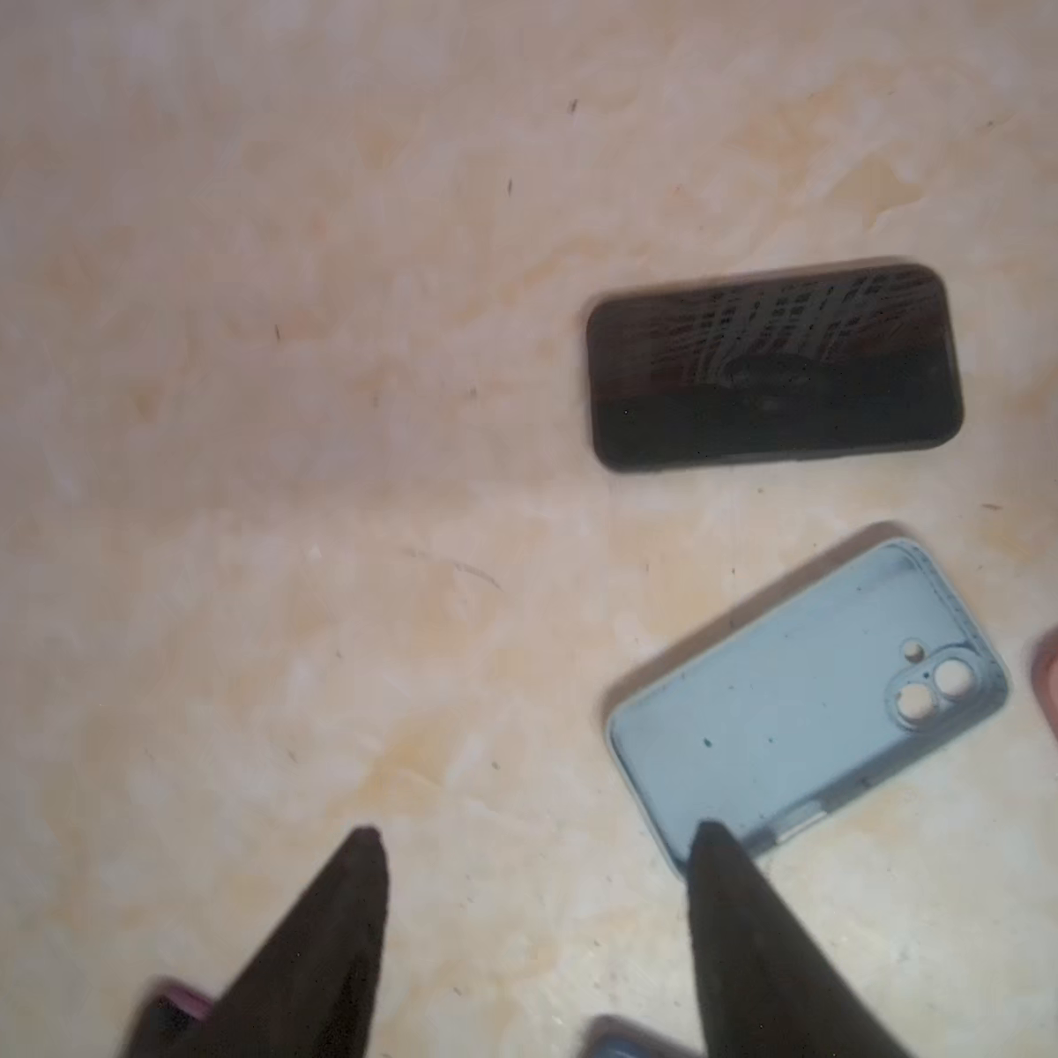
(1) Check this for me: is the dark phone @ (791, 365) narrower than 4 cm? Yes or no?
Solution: no
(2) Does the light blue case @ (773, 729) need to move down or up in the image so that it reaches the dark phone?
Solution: up
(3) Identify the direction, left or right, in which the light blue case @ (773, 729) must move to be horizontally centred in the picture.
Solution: left
